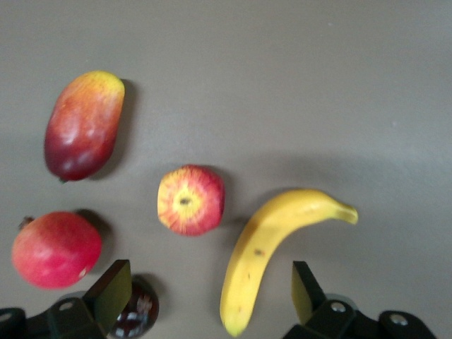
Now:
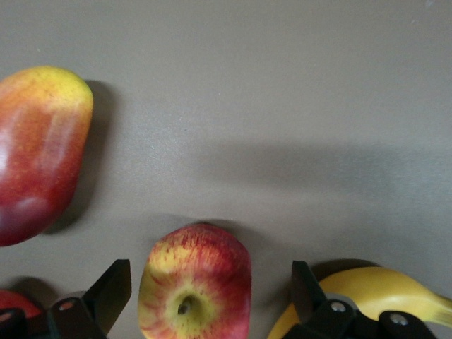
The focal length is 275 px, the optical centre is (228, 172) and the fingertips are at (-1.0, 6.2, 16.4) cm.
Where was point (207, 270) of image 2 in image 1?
[195, 179]
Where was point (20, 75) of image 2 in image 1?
[85, 76]
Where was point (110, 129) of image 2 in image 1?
[134, 109]
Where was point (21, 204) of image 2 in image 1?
[84, 154]
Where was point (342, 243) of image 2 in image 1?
[284, 177]
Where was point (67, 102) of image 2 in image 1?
[111, 91]
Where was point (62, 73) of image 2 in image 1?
[108, 74]
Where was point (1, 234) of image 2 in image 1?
[70, 172]
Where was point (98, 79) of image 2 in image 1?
[126, 78]
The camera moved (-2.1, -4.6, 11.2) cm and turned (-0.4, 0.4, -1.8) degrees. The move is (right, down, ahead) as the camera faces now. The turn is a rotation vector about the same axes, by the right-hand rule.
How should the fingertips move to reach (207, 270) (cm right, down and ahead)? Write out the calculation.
Match in image 1: (195, 179)
Lens distortion: small
With the camera's turn undone = (195, 179) rotated by (0.4, -0.4, 1.8) degrees = (193, 176)
Disparity in y = 176 - 270 = -94 px
Pixels from centre = 176 - 172 = 4 px
Depth = (focal length × move down - pixels from centre × move ahead) / disparity = (275 × (-4.6) - 4 × 11.2) / (-94) = (-1265 - 44.8) / (-94) = -1309.8 / (-94) = 13.9 cm
Right of the camera = (x - centre x) × depth / focal length = (207 - 228) × 13.9 / 275 = -1.1 cm
Down from the camera = (y - centre y) × depth / focal length = (270 - 172) × 13.9 / 275 = 5.0 cm
From the fingertips = (right, down, depth) - fingertips = (-1.1, 5.0, 13.9) - (-1.0, 6.2, 16.4) = (-0.1, -1.2, -2.5) cm
Between the fingers? maybe
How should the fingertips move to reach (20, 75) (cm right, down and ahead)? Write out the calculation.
Match in image 1: (85, 76)
Lens distortion: small
With the camera's turn undone = (85, 76) rotated by (0.4, -0.4, 1.8) degrees = (85, 69)
Disparity in x = 85 - 20 = 65 px
Pixels from centre = 85 - 228 = -143 px
Depth = (focal length × move right - pixels from centre × move ahead) / disparity = (275 × (-2.1) - (-143) × 11.2) / 65 = (-577.5 - (-1601.6)) / 65 = 1024.1 / 65 = 15.8 cm
Right of the camera = (x - centre x) × depth / focal length = (20 - 228) × 15.8 / 275 = -12.0 cm
Down from the camera = (y - centre y) × depth / focal length = (75 - 172) × 15.8 / 275 = -5.6 cm
From the fingertips = (right, down, depth) - fingertips = (-12.0, -5.6, 15.8) - (-1.0, 6.2, 16.4) = (-11.0, -11.8, -0.6) cm
Between the fingers? no
